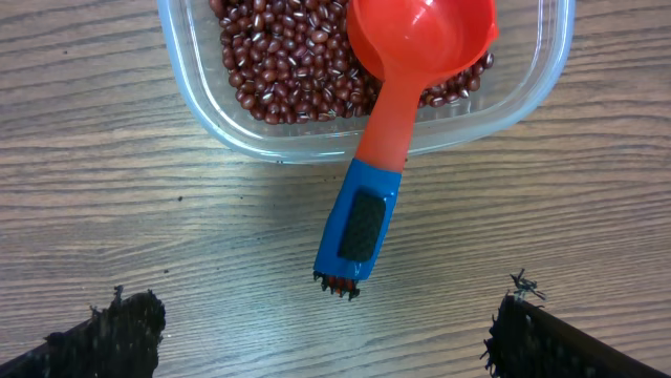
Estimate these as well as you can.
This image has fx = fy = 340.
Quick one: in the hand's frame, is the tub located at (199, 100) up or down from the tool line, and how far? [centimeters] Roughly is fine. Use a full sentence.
The up/down offset of the tub located at (199, 100) from the tool axis, in the tool frame, is 5 cm up.
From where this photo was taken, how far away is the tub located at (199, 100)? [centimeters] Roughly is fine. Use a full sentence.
From the lens, the tub located at (199, 100) is about 13 cm away.
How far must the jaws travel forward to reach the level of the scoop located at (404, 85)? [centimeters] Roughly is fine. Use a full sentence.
The remaining forward travel before the fingers are even with the scoop located at (404, 85) is 7 cm.
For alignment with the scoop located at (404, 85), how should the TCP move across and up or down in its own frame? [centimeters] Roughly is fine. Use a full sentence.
To center the scoop located at (404, 85) on the tool axis, the gripper moves 3 cm to the right and 5 cm up.
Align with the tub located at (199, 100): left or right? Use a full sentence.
Aligning the TCP with the tub located at (199, 100) requires a shift to the left.
